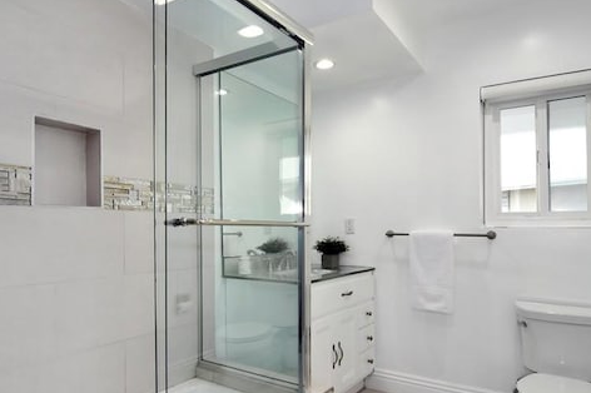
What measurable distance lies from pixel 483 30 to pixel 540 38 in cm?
31

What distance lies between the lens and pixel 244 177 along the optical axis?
164cm

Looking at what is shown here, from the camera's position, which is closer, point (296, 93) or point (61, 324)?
point (61, 324)

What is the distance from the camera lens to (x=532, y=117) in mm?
2567

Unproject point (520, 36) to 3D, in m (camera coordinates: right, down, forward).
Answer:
(1.31, -0.93, 2.51)

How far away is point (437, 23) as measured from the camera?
2.72 metres

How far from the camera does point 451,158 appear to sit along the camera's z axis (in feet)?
8.73

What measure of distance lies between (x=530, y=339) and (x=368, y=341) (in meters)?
0.92

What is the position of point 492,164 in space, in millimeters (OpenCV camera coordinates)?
(1233, -194, 2634)

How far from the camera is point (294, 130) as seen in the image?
74.3 inches

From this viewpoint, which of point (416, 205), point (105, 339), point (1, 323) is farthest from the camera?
point (416, 205)

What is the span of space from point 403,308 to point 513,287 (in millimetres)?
673

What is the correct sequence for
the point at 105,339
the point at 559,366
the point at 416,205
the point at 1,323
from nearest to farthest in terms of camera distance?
the point at 1,323
the point at 105,339
the point at 559,366
the point at 416,205

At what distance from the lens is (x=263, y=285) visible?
174 cm

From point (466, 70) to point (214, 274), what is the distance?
2088 mm

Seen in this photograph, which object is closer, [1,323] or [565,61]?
[1,323]

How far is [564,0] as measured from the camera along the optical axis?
2.41 m

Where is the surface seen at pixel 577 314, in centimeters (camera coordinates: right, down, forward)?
(143, 61, 210)

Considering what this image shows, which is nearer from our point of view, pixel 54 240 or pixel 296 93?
pixel 54 240

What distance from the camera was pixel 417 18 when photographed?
262 cm

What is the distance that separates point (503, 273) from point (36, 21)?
105 inches

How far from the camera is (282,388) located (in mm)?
1728

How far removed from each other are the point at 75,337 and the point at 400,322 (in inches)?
78.5
